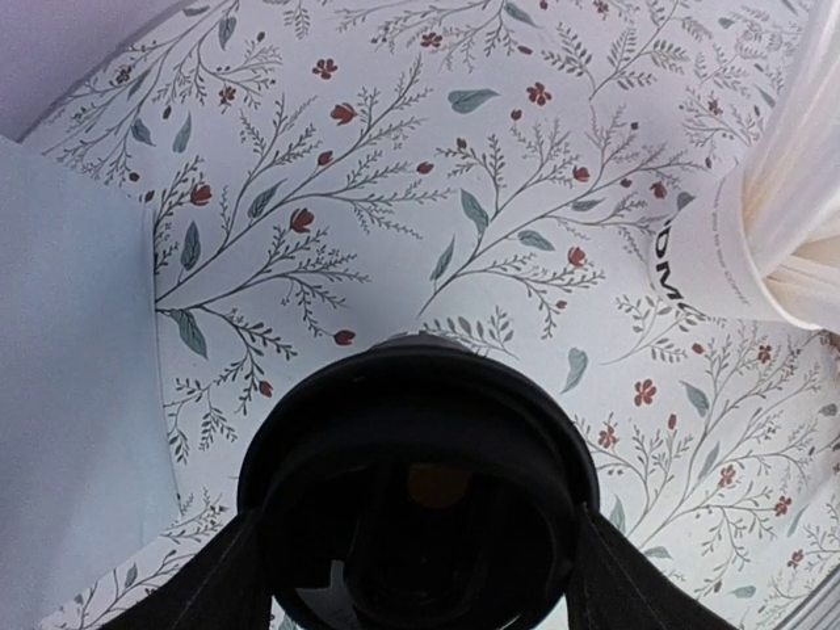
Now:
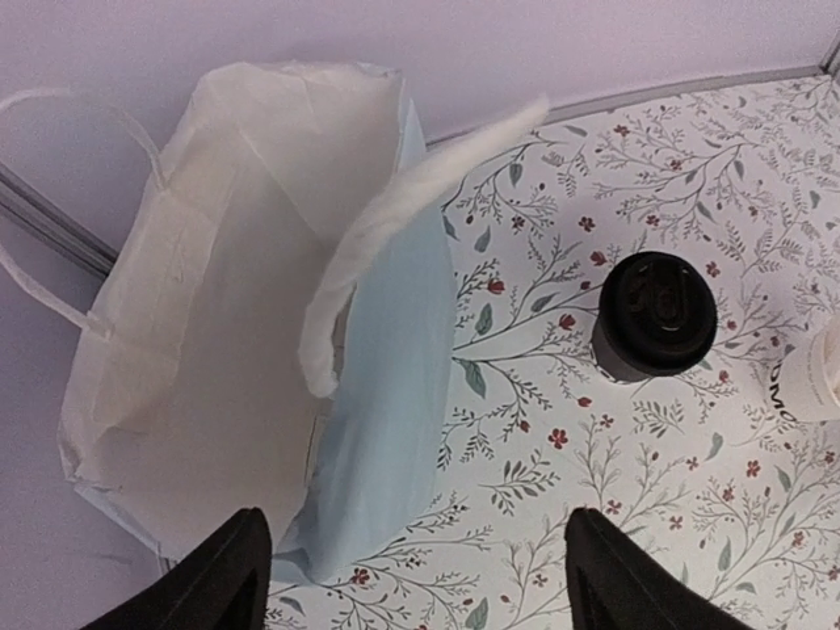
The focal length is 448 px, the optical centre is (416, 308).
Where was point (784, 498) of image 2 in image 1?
[700, 425]
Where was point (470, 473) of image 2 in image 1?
[215, 462]
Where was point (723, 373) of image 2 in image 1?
[575, 252]
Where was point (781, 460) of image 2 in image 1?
[690, 371]
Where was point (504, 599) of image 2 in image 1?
hidden
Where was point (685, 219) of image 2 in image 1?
[487, 29]
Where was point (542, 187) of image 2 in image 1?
[261, 36]
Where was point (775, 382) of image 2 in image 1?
[662, 259]
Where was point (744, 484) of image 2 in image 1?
[633, 418]
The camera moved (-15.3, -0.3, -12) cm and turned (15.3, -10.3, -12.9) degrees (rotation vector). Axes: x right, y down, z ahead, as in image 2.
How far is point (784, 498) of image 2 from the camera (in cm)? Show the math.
In image 1: (700, 425)
Lens distortion: too large to triangulate
Depth ≈ 29.6 cm
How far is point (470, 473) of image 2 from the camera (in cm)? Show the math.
In image 1: (215, 462)
Lens distortion: too large to triangulate
Depth ≈ 35.9 cm
